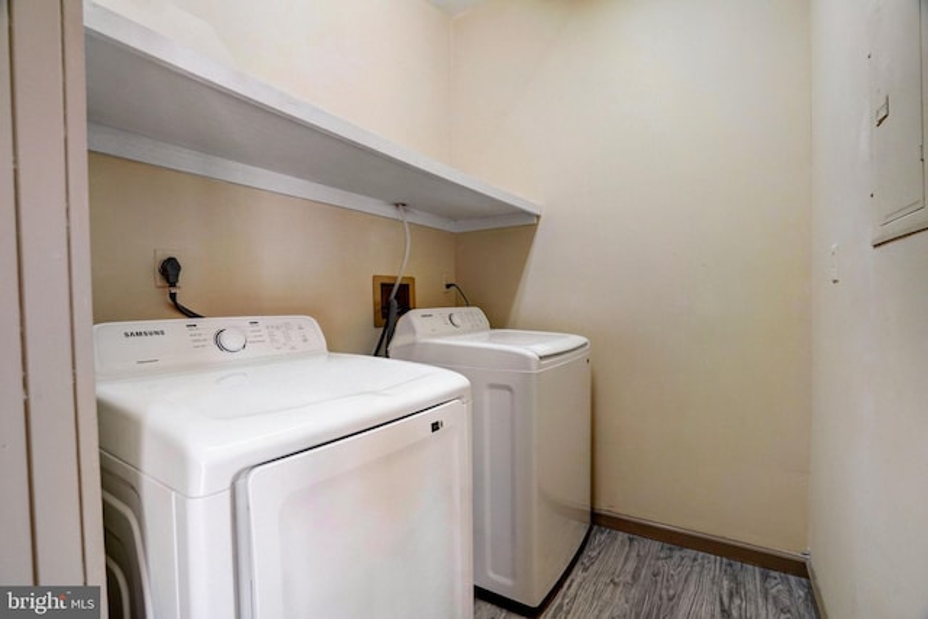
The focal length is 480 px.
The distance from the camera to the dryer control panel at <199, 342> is 46.3 in.
